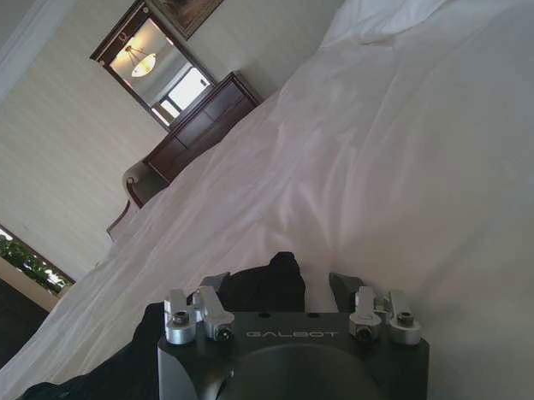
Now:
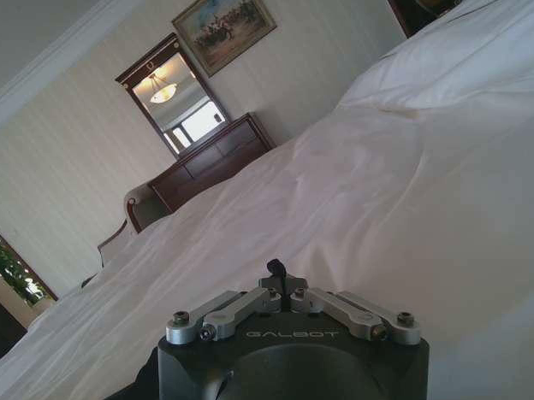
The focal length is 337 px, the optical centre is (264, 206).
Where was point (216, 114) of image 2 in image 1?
[201, 80]
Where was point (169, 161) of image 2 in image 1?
[161, 136]
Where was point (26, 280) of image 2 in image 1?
[46, 272]
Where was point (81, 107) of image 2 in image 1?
[62, 92]
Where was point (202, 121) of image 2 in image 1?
[189, 89]
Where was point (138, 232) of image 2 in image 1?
[140, 208]
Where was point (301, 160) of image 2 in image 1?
[282, 107]
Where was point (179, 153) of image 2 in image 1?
[169, 125]
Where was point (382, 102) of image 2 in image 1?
[360, 34]
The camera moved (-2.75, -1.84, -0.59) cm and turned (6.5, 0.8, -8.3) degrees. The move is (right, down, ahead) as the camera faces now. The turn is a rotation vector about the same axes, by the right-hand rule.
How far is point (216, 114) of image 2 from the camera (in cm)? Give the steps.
Same point in image 1: (201, 80)
Lens distortion: small
Without the rotation = (201, 80) rotated by (-6.5, -0.8, 8.3) degrees = (214, 114)
Disparity in x = 214 − 216 = -2 px, too small to triangulate
Estimated depth ≈ 331.5 cm
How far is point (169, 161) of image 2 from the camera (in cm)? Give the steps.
Same point in image 1: (161, 136)
Lens distortion: small
Without the rotation = (161, 136) rotated by (-6.5, -0.8, 8.3) degrees = (166, 161)
Disparity in x = 166 − 169 = -3 px, too small to triangulate
Estimated depth ≈ 349.2 cm
